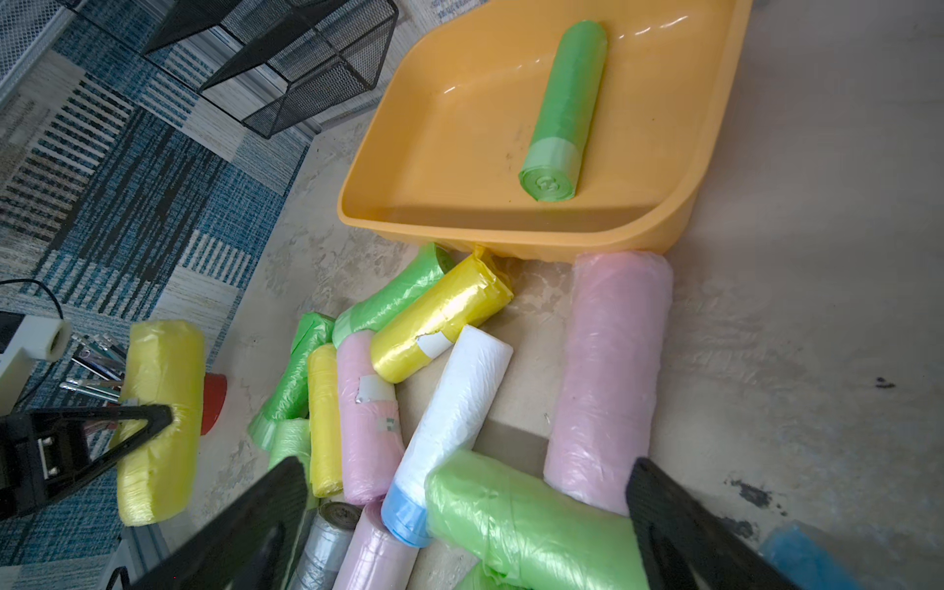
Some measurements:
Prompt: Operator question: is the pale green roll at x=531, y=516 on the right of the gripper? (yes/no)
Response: yes

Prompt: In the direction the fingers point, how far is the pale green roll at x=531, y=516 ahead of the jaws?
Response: Approximately 5 centimetres.

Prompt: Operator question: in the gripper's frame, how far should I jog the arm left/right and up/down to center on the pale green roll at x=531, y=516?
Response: Right: 3 centimetres, then down: 9 centimetres.

